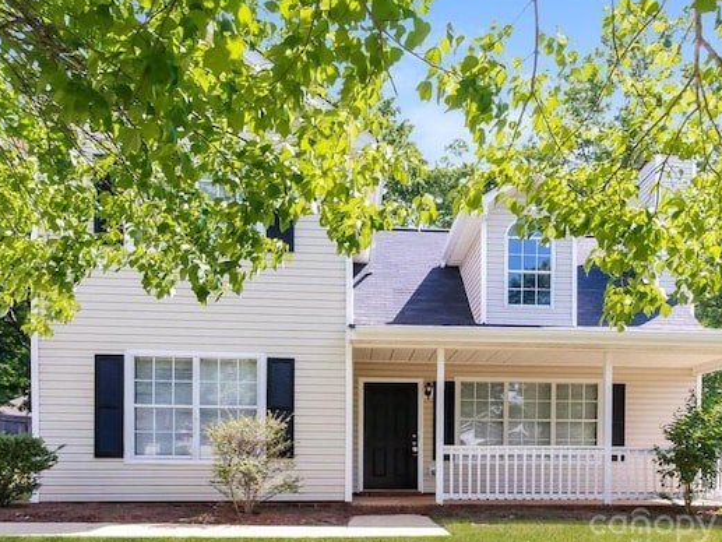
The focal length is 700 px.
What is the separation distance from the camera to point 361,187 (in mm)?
4863

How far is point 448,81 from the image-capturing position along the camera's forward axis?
3.87 metres

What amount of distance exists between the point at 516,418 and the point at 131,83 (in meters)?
10.5

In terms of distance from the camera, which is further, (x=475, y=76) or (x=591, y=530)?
(x=591, y=530)

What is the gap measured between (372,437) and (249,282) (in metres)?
3.54

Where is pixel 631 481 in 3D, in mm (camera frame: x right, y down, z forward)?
(4474, 3471, 11456)

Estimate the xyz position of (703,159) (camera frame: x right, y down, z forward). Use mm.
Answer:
(2598, -843, 5227)

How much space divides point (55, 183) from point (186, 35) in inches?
145

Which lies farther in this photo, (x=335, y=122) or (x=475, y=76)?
(x=335, y=122)

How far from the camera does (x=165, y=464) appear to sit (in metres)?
10.1

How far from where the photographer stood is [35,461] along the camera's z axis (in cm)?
939

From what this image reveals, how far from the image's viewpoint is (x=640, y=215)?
475 cm

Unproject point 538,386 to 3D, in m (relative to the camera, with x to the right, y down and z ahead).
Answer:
(3.11, 2.02, 12.20)

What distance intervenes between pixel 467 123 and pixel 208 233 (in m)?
2.41

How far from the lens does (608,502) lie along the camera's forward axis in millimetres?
10100

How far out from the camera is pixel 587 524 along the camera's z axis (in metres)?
8.85

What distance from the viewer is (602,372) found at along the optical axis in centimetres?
1203

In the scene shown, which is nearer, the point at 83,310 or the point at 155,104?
the point at 155,104

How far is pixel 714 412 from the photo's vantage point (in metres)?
9.80

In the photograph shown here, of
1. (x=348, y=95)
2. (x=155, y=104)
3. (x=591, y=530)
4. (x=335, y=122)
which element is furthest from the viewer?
(x=591, y=530)

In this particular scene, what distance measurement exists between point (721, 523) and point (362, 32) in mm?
8840

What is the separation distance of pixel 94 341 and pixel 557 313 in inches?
271

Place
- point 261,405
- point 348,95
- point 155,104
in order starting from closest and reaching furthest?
point 155,104
point 348,95
point 261,405
